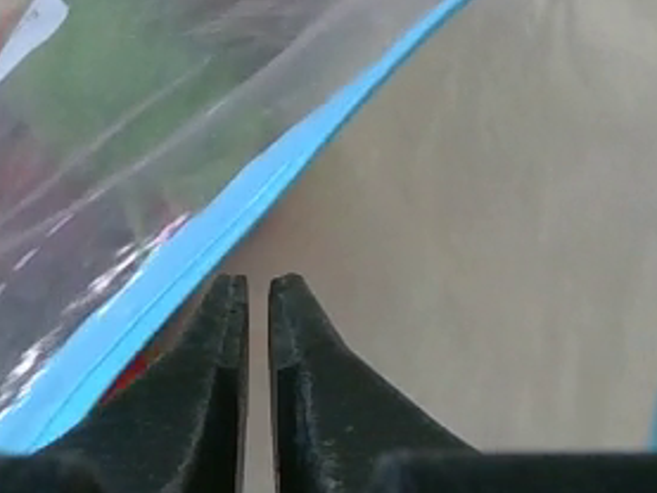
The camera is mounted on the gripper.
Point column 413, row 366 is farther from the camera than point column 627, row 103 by 0.04 metres.
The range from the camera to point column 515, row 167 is 0.24 metres.
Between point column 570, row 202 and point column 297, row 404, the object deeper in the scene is point column 570, row 202.
